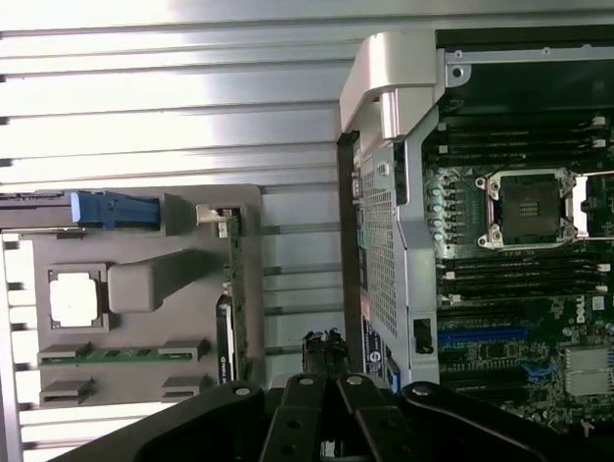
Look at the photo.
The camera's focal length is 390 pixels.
depth of the point at (483,132): 0.360 m
Euclidean the case at pixel (380,242)–the processor chip at pixel (76,297): 0.279 m
camera depth of the holder at pixel (149,282): 0.229 m
the point at (542,225) depth from viewpoint: 0.364 m
range the gpu at pixel (232,289) to the point at (198,176): 0.135 m
depth at the case at pixel (380,242): 0.273 m
the processor chip at pixel (76,297) depth (from camera): 0.350 m
the gpu at pixel (232,289) observed depth: 0.294 m
